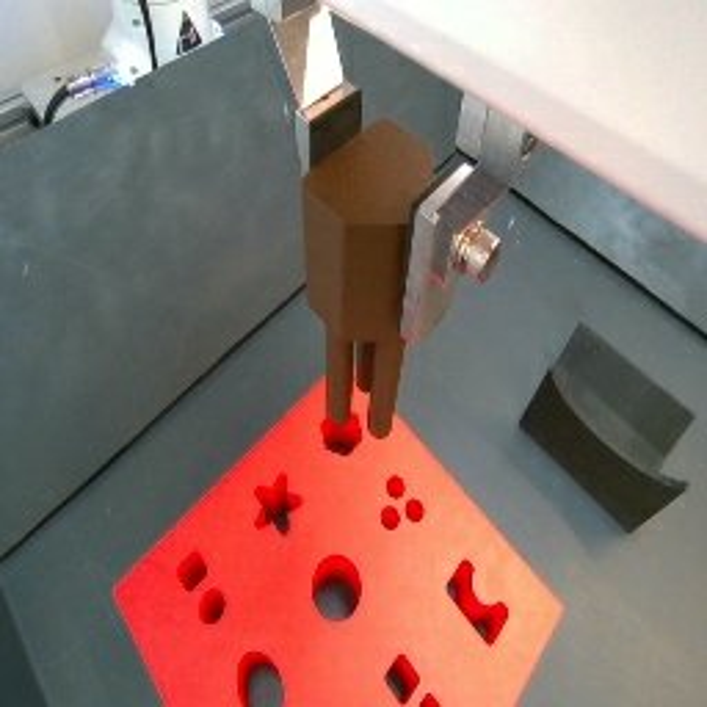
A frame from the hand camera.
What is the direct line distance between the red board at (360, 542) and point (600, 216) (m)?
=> 0.424 metres
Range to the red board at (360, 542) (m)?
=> 0.320 metres
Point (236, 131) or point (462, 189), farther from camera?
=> point (236, 131)
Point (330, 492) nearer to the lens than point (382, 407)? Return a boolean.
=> false
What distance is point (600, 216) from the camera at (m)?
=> 0.517 metres
